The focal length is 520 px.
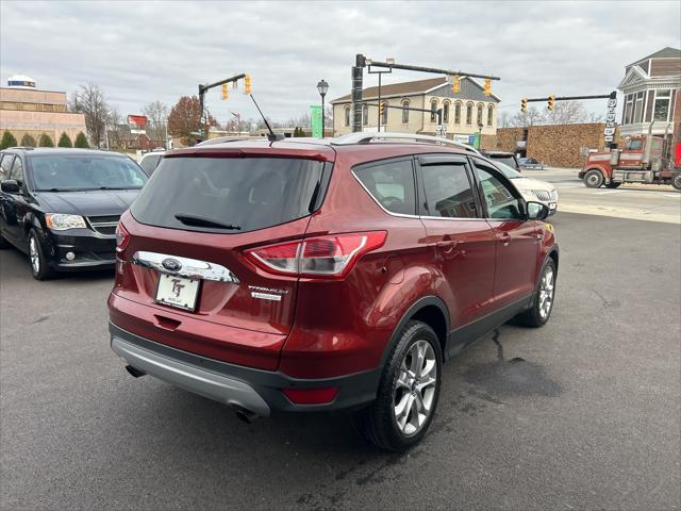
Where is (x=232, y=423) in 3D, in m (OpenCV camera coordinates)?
(-0.71, 1.10, 3.39)

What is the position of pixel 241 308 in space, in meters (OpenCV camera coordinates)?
(-0.49, 0.26, 2.56)

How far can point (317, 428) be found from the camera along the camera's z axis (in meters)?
3.33

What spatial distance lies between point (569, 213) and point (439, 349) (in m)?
14.8

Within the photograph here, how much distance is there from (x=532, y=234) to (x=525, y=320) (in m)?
1.09

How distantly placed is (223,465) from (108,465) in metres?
0.65

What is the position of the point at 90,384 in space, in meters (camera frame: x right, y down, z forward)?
(-1.88, 0.97, 3.90)

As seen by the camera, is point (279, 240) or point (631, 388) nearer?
point (279, 240)

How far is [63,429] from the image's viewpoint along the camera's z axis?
3268 mm

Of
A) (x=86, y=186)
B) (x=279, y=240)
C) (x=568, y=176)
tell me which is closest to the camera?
(x=279, y=240)

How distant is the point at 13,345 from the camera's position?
468 centimetres

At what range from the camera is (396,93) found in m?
68.2

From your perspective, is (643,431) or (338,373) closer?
(338,373)

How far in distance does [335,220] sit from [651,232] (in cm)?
1258

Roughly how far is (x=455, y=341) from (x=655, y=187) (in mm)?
32775

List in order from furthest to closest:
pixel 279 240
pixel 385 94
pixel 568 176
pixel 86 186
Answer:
1. pixel 385 94
2. pixel 568 176
3. pixel 86 186
4. pixel 279 240

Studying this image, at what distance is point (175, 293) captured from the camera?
280 centimetres

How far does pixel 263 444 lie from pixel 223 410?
531 mm

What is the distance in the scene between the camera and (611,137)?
129 feet

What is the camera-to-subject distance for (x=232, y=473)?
2.85 m

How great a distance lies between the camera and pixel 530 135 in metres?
62.4

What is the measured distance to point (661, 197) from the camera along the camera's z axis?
75.6ft
